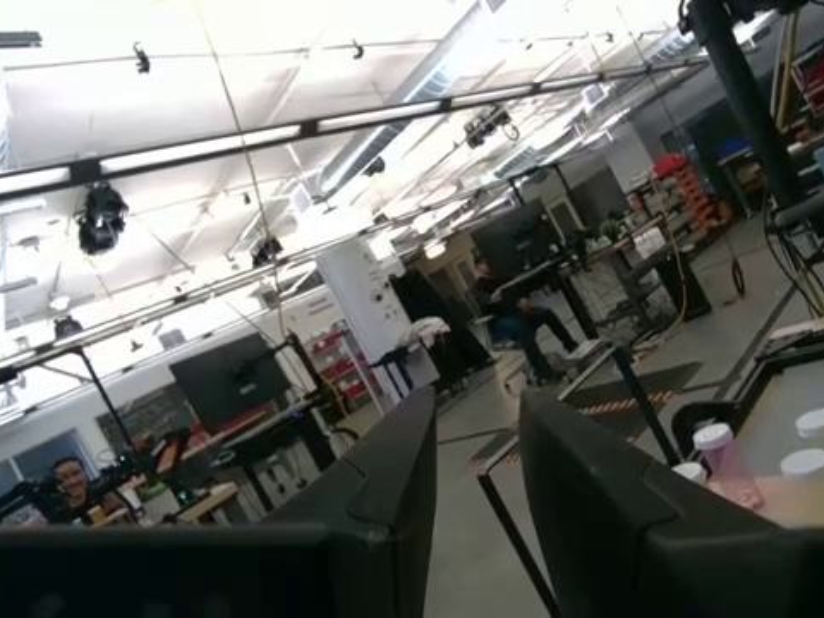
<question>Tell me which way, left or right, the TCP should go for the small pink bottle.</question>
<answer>right</answer>
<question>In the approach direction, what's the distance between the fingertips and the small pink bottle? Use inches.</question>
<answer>around 9.8 inches</answer>
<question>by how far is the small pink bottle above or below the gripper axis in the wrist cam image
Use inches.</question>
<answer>6.6 inches down</answer>
